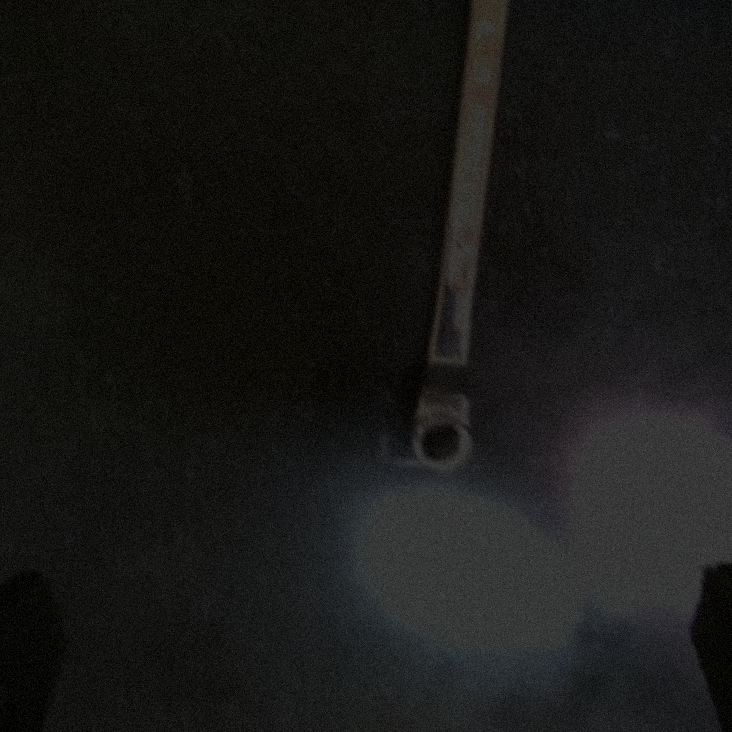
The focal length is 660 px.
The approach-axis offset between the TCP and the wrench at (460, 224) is 5.7 inches.
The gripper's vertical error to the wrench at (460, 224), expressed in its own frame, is 0.8 inches up.
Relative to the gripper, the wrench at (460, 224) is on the right.
